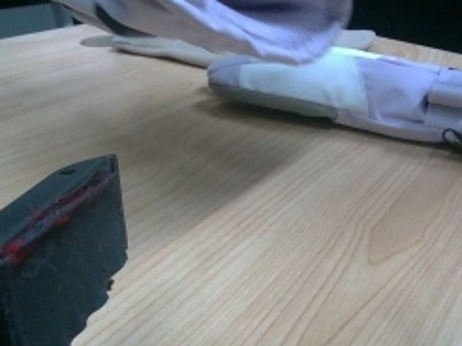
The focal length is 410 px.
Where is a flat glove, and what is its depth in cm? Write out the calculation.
Position in the image: (406, 98)
Endpoints: (382, 135), (393, 56)
Size in the image = √((393 − 382)² + (135 − 56)²) = 80 px
Actual size ≈ 5.6 cm
Distance from the camera = focal length × actual size ÷ size in the image = 410 × 5.6 ÷ 80 = 28.7 cm
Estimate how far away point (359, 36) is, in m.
0.456
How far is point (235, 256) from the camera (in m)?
0.182
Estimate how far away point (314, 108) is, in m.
0.284
